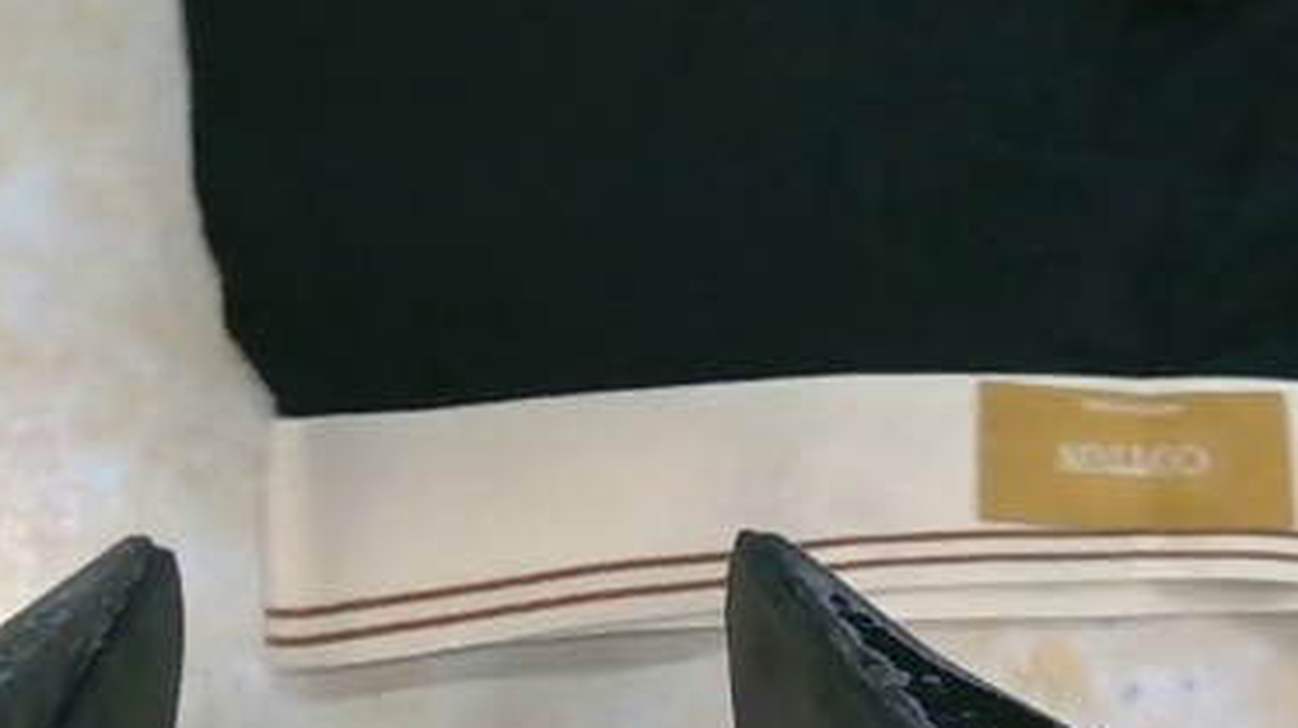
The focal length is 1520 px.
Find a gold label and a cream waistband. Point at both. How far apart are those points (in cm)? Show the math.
Gold label: pixel (1096, 460), depth ≈ 25.4 cm
Cream waistband: pixel (1002, 498), depth ≈ 25.0 cm
Difference across the image ≈ 1.8 cm
Depth difference = 25.4 − 25.0 = 0.4 cm
Straight-line distance = √(difference across the image² + depth difference²) = √(1.8² + 0.4²) = 1.8 cm
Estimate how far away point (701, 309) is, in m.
0.241
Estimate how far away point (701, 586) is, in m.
0.232
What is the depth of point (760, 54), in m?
0.254
